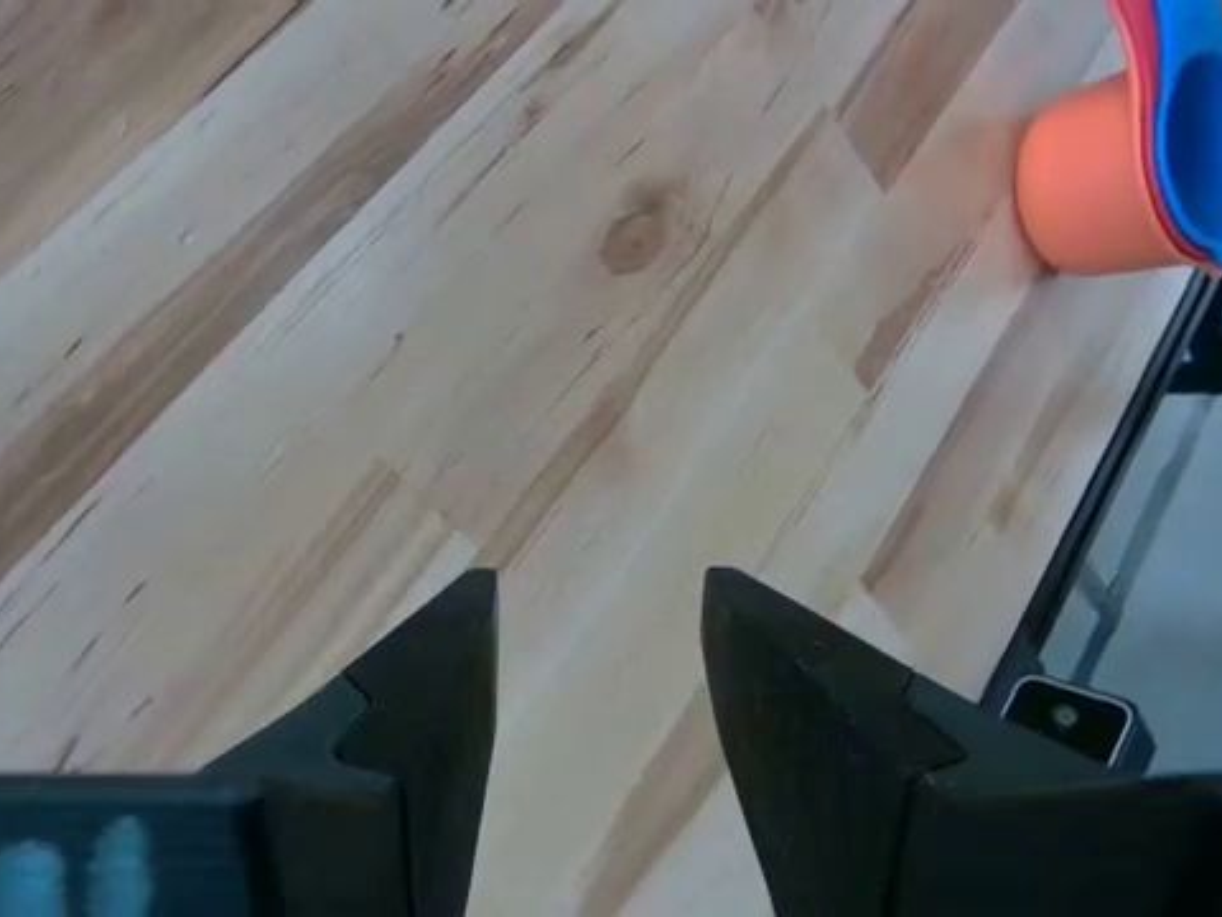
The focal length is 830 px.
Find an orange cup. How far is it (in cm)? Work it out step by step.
Position in the image: (1093, 227)
Opposite edges: (1058, 100), (1116, 271)
Apparent size = sqrt((1116 - 1058)^2 + (271 - 100)^2) = 181 px
True size ≈ 7.6 cm
Depth = focal length * true size / apparent size = 830 * 7.6 / 181 = 34.9 cm
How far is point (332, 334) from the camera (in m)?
0.218
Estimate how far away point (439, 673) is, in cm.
7.4
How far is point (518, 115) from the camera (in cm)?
24.3
